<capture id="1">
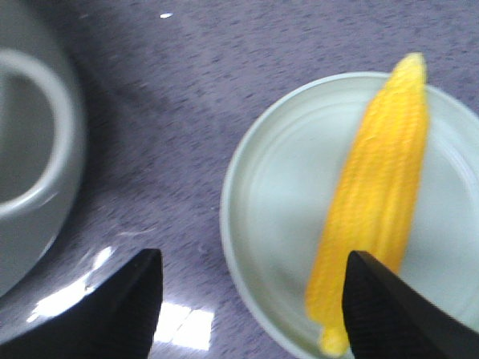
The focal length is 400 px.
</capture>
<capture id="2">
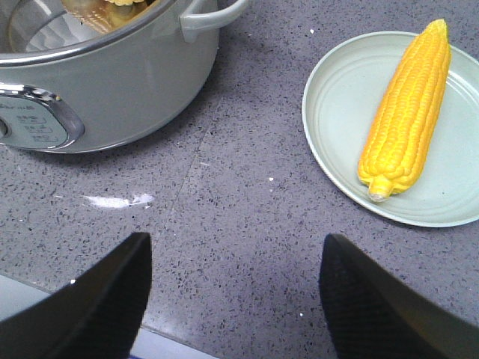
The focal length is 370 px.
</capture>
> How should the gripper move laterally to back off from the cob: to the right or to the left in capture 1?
left
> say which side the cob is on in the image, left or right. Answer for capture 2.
right
